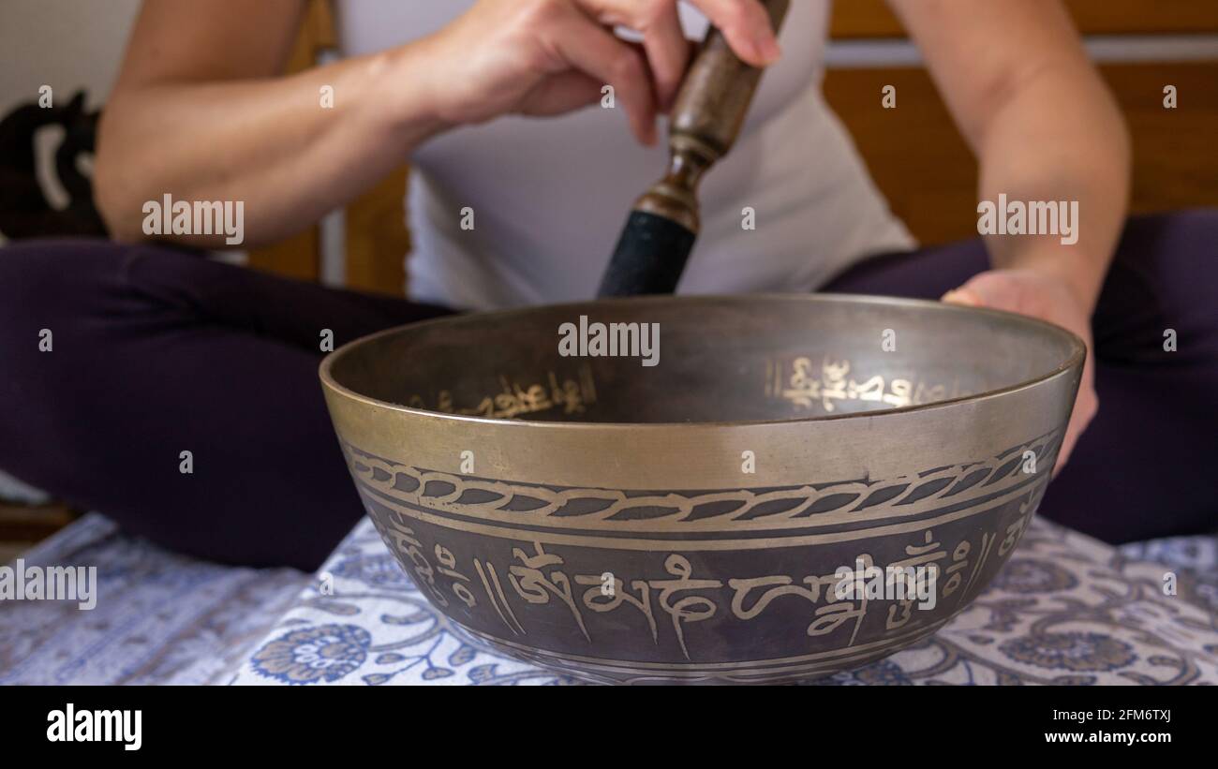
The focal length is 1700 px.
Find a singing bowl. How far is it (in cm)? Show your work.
Pixel: (705, 472)
Edges: (357, 484), (1051, 460)
Span in the image = √((1051 − 357)² + (484 − 460)²) = 694 px
Real span ≈ 21.3 cm
Depth = focal length × real span / span in the image = 1700 × 21.3 / 694 = 52.2 cm
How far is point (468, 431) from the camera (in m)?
0.509
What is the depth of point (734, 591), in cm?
50.6
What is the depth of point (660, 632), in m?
0.514
